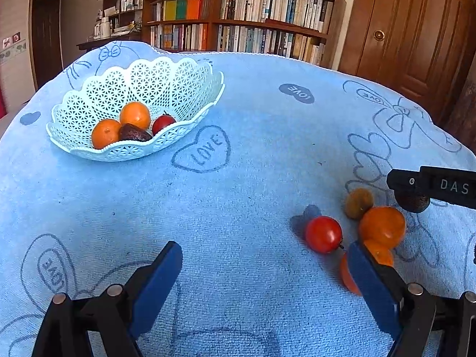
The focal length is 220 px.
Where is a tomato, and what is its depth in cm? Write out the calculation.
Location: (322, 231)
Opposite edges: (319, 252), (328, 216)
Size in pixels = √((328 − 319)² + (252 − 216)²) = 37 px
Actual size ≈ 2.6 cm
Depth = focal length × actual size / size in pixels = 220 × 2.6 / 37 = 15.5 cm
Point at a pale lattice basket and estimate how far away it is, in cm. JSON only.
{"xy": [184, 88], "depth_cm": 27.7}
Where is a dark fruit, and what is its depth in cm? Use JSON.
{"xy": [127, 132], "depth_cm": 18.3}
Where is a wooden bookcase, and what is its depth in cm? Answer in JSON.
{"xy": [286, 28], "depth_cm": 107.0}
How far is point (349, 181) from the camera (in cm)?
22.3
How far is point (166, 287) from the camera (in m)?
0.09
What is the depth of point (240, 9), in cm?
113.3
